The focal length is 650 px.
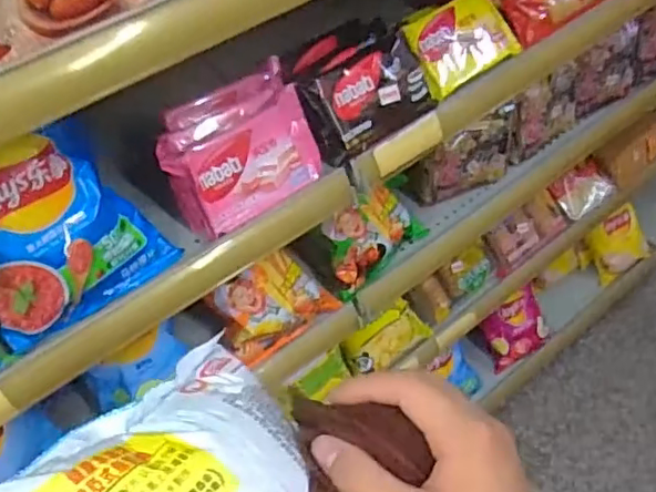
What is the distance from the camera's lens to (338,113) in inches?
25.24

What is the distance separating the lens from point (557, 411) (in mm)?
1526

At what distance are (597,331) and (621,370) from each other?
10.3 cm

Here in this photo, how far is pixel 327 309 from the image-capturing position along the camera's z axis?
2.727ft

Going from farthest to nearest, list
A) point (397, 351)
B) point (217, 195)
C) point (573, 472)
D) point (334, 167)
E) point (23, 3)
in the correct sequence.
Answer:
point (573, 472) → point (397, 351) → point (334, 167) → point (217, 195) → point (23, 3)

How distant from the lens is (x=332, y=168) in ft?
2.188

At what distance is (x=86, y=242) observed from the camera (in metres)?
0.536

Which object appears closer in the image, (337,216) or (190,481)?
(190,481)

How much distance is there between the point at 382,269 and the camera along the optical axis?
2.915 feet

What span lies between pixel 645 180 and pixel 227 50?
3.084ft

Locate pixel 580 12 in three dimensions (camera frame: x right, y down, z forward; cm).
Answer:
(29.8, -27.6, 76.8)

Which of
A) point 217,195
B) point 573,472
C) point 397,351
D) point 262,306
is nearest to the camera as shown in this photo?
point 217,195

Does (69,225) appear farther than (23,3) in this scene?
Yes

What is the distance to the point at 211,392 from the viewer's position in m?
0.318

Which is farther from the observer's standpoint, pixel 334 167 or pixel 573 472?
pixel 573 472

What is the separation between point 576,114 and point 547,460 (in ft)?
2.688

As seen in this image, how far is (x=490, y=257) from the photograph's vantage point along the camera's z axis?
3.817ft

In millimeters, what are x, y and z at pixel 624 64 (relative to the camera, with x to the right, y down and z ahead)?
(451, -276, 987)

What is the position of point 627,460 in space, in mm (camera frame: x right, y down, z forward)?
(668, 478, 1446)

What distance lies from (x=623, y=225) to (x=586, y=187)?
11.94 inches

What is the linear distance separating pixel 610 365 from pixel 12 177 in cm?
144.4

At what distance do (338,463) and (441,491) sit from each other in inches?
1.88

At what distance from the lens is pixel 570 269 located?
150.1cm
